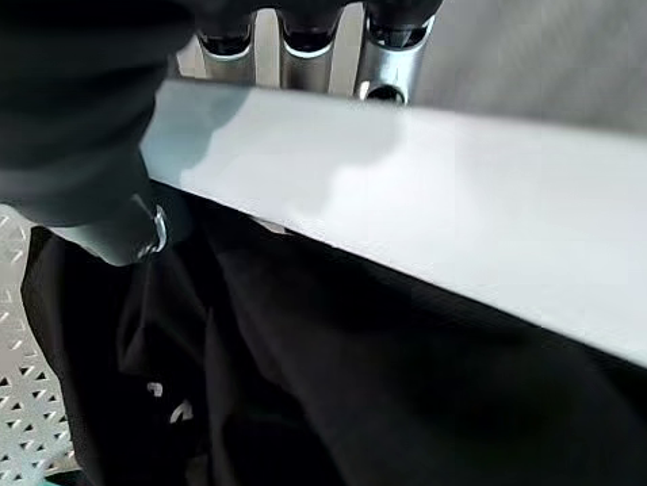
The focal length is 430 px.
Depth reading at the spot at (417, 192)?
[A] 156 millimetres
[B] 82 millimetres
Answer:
B
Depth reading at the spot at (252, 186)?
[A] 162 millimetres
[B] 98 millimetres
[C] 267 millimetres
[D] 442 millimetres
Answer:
B
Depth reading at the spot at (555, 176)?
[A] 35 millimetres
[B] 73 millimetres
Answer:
B
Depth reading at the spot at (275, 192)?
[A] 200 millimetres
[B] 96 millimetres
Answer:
B
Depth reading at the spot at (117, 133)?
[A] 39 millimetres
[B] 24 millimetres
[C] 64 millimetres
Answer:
C
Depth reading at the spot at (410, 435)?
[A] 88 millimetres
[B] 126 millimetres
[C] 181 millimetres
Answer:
A
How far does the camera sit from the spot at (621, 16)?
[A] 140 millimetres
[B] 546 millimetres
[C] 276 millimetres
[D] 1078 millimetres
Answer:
B
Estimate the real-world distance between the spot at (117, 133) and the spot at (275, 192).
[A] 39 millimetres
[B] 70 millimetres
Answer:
A
